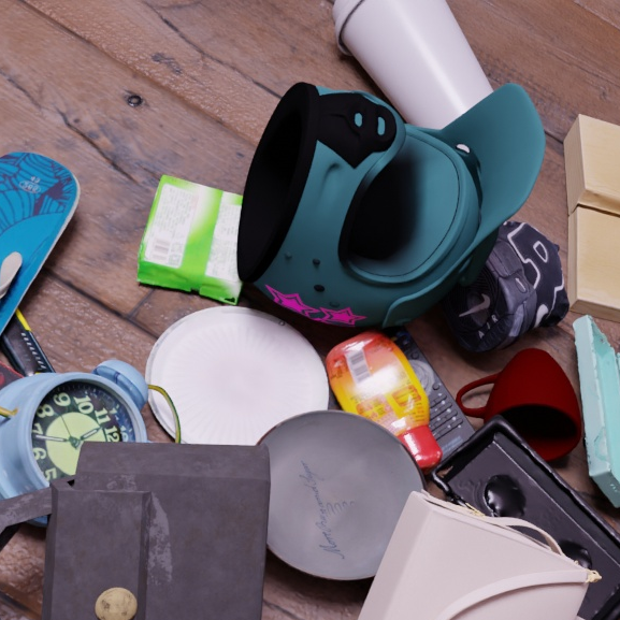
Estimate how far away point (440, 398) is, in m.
0.89
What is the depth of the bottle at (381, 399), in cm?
86.5
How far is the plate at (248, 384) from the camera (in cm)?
85.3
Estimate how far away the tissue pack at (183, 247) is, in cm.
90.3
